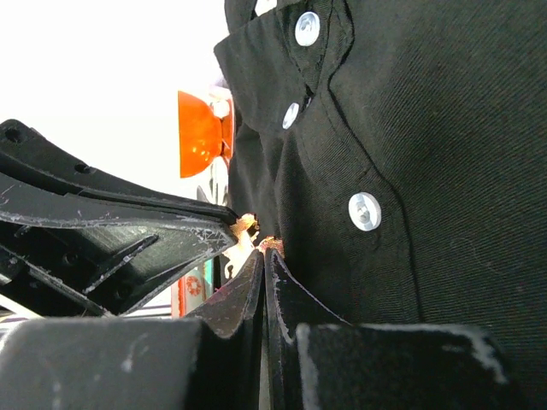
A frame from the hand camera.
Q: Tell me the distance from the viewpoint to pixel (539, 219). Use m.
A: 0.051
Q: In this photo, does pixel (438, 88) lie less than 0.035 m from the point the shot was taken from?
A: No
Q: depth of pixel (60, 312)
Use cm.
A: 16.6
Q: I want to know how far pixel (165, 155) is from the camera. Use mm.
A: 571
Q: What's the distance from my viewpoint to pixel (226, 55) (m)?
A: 0.178
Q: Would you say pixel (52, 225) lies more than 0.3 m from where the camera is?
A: No
